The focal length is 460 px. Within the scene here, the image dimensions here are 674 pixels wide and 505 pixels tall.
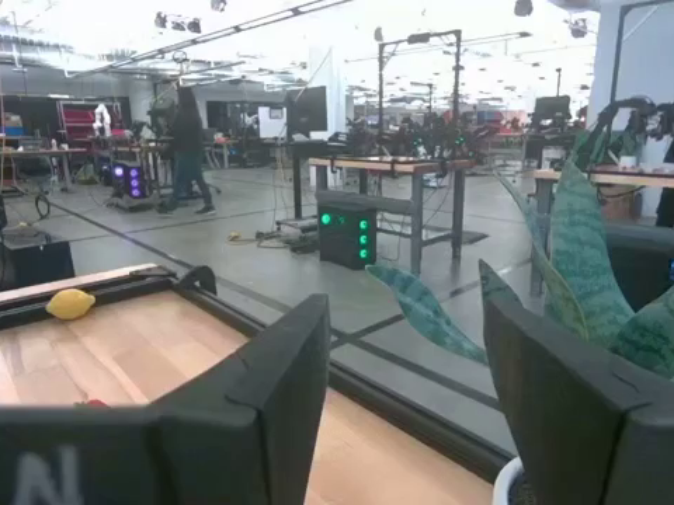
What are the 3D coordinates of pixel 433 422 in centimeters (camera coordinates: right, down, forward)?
(8.5, 14.9, 39.2)

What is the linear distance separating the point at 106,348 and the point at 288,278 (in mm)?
2946

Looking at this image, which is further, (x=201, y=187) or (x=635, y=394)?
(x=201, y=187)

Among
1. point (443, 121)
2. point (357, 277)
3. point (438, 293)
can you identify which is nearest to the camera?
point (438, 293)

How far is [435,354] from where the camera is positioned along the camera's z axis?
2.331m

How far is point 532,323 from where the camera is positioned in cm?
8.9

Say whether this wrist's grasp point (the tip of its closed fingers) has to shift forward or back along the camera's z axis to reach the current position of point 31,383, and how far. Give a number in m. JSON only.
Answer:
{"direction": "forward", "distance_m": 0.405}

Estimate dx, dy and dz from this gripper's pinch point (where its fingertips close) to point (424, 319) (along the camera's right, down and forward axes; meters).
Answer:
(0.017, 0.007, 0.066)

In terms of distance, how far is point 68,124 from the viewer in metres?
5.260

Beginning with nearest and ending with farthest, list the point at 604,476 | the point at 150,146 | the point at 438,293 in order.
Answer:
the point at 604,476 → the point at 438,293 → the point at 150,146

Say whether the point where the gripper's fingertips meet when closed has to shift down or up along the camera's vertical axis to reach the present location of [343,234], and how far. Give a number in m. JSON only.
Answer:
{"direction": "up", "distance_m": 0.164}

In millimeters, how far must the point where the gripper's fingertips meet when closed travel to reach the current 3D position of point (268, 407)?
51

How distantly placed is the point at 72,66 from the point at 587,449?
615.5 cm

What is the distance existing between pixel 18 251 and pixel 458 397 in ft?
7.081

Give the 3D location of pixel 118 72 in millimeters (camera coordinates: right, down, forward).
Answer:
(-2456, -2040, 5241)

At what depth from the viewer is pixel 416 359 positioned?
7.517 feet

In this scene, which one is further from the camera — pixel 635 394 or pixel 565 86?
pixel 565 86

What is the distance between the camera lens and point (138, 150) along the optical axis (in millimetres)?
5293

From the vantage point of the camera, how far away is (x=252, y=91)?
528.2 centimetres

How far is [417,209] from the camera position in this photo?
3.458 meters

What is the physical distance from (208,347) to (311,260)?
3380 mm

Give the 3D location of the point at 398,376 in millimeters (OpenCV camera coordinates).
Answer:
(293, 588, 2136)

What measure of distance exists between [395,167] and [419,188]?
267 millimetres

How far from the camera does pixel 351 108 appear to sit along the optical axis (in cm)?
468.7

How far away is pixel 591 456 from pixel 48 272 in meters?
2.703

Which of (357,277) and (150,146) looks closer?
(357,277)

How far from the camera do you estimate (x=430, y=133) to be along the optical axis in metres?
3.659
